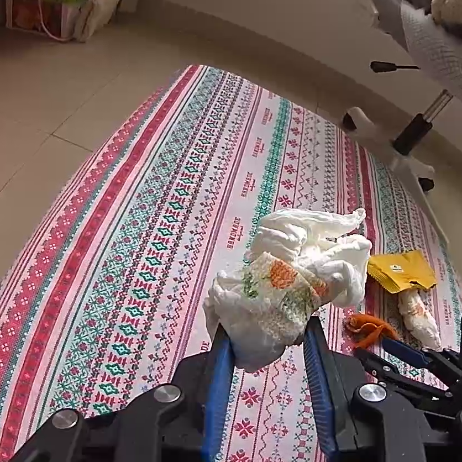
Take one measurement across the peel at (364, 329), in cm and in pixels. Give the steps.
Actual span ≈ 4.8 cm
Edge pixels: (346, 335), (388, 322)
Apparent span = √((388 − 346)² + (335 − 322)²) = 44 px
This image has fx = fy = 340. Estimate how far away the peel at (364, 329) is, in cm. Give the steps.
Distance = focal length × actual span ÷ apparent span = 340 × 4.8 ÷ 44 = 37.1 cm
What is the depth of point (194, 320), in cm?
29.4
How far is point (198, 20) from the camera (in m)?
1.033
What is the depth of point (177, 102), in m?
0.434
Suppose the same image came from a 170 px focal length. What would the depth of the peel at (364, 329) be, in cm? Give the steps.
Distance = focal length × actual span ÷ apparent span = 170 × 4.8 ÷ 44 = 18.5 cm
